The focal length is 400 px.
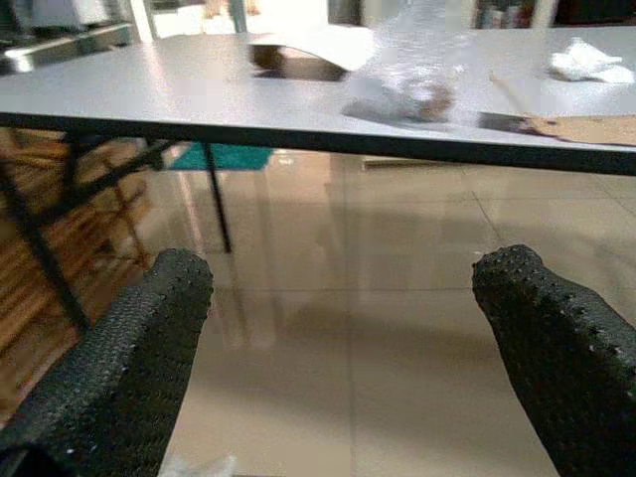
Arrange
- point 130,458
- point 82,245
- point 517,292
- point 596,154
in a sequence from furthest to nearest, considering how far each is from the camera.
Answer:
point 82,245 > point 596,154 > point 517,292 > point 130,458

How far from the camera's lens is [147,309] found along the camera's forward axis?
0.071 meters

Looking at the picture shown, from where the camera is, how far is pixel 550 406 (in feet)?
0.243

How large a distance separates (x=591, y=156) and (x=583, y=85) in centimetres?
18.5

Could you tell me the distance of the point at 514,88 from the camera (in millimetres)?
469

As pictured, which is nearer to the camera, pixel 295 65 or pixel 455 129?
pixel 455 129

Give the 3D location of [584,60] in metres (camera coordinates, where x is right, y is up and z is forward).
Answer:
(0.331, 0.213, 0.497)

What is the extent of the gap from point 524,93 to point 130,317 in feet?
1.624

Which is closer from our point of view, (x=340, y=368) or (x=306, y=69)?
(x=306, y=69)

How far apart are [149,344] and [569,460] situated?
7.6 centimetres

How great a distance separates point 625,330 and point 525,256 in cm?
3.1

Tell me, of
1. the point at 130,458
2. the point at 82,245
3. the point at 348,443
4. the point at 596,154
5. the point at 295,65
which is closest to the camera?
the point at 130,458

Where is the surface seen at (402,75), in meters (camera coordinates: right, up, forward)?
(0.086, 0.160, 0.408)

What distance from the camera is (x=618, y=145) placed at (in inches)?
13.10

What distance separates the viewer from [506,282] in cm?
8.8

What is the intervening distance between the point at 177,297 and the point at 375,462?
0.839 meters

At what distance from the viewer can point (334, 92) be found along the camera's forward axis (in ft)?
1.622

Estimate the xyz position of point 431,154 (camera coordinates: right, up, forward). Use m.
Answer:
(0.108, 0.074, 0.382)

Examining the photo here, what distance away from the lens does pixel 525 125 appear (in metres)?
0.375

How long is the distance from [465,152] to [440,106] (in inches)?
2.19

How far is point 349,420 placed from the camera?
0.848 metres

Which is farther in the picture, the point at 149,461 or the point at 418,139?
the point at 418,139

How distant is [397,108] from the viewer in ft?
1.306
